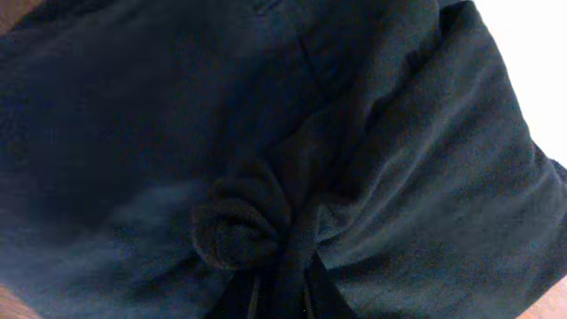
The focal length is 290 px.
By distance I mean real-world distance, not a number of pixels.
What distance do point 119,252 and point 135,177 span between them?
0.089 feet

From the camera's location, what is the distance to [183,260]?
0.362ft

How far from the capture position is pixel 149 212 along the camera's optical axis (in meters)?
0.104

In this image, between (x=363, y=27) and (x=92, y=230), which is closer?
(x=92, y=230)

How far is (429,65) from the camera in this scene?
5.23 inches

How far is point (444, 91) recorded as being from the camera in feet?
0.439

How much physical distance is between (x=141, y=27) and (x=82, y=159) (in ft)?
0.166

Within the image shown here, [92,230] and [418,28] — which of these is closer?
[92,230]

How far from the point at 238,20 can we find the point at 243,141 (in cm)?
4.8

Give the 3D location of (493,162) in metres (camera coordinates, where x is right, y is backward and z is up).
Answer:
(0.117, -0.160, -0.001)

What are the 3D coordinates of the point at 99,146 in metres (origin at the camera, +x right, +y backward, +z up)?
(-0.064, -0.099, 0.005)

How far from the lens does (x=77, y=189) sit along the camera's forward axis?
0.097m

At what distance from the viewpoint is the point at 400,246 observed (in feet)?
0.458

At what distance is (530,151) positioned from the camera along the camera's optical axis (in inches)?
6.68

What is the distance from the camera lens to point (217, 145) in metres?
0.113

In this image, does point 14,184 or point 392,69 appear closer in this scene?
point 14,184

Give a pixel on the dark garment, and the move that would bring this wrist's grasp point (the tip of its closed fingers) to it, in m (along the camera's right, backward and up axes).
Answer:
(372, 151), offset (0.037, -0.023, 0.037)

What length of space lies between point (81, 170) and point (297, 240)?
0.077 m
